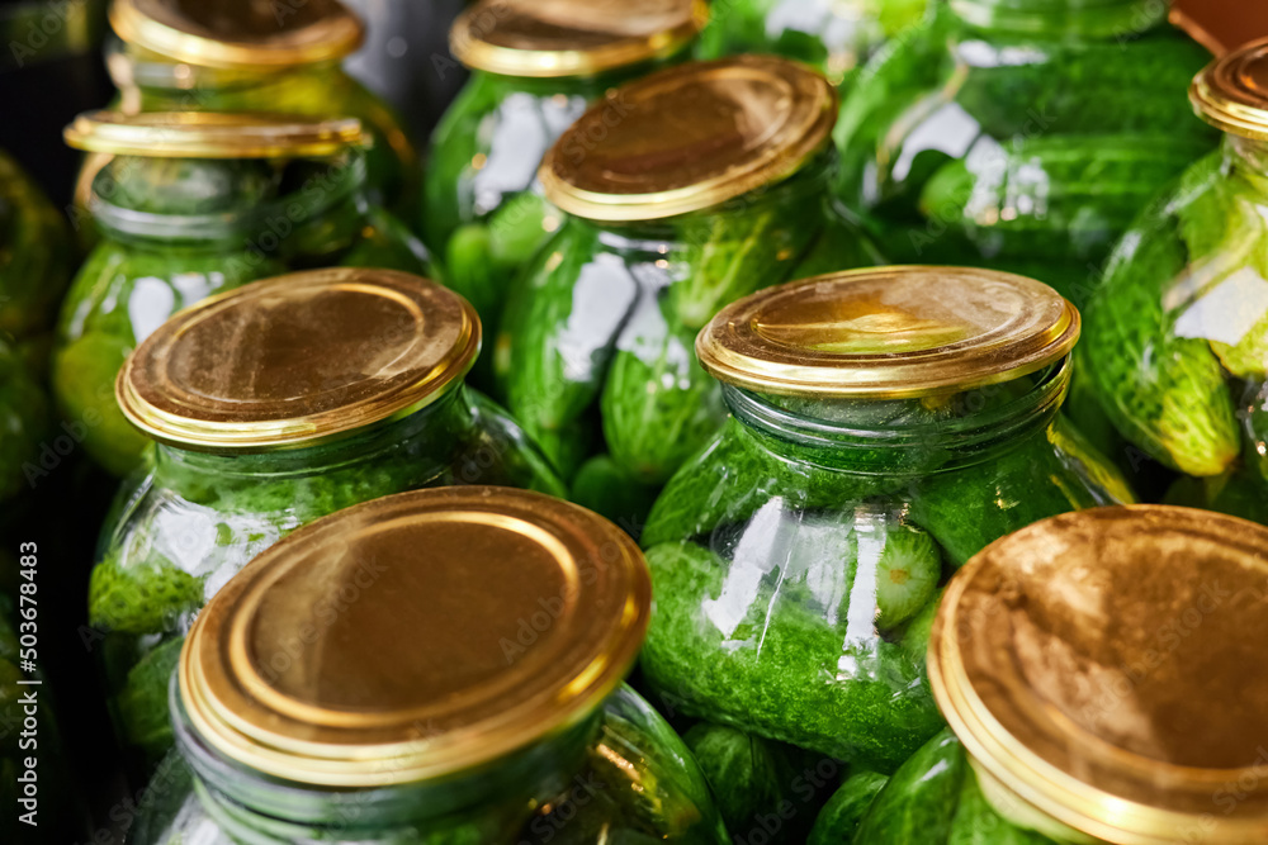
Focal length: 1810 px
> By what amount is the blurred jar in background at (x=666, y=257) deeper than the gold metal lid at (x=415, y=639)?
about 0.147 m
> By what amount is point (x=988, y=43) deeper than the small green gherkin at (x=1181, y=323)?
about 0.108 m
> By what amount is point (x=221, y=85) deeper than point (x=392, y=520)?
about 0.277 m
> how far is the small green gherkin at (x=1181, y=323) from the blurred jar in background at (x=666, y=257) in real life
about 0.135 m
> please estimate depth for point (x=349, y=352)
about 0.429 m
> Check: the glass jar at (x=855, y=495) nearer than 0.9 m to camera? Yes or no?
yes
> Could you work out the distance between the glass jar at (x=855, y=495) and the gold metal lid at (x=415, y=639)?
about 0.104 m
